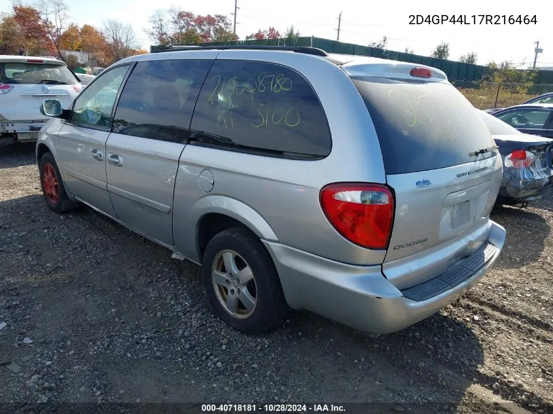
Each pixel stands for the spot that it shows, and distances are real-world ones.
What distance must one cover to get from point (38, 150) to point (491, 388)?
5.44 m

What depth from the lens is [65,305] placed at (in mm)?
3299

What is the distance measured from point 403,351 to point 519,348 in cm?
82

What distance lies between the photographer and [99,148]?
12.8ft

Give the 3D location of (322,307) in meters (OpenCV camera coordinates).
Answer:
(0.27, 0.58, 2.44)

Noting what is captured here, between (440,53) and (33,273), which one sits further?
(440,53)

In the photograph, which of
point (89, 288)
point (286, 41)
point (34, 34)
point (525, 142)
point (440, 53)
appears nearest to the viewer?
point (89, 288)

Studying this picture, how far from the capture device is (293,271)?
2.47 metres

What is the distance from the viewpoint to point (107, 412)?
2328mm

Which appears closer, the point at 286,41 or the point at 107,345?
the point at 107,345

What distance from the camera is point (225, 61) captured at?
3.01 m

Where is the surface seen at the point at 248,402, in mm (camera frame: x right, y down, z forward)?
(-162, 1124, 2416)

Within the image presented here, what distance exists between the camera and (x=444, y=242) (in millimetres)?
2588

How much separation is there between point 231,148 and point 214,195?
0.33 metres

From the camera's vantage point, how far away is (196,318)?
317cm

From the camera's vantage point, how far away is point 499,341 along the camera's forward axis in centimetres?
299

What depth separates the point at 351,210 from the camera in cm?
219

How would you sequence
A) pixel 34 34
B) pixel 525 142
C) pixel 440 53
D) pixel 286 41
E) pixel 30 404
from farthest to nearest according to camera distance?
pixel 440 53 > pixel 34 34 > pixel 286 41 > pixel 525 142 > pixel 30 404

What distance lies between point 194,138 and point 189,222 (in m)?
0.61

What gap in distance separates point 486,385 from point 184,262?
271 cm

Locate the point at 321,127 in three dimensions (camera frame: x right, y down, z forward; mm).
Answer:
(250, -444, 2359)

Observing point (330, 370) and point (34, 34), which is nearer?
point (330, 370)

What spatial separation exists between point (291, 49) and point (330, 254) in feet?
4.61
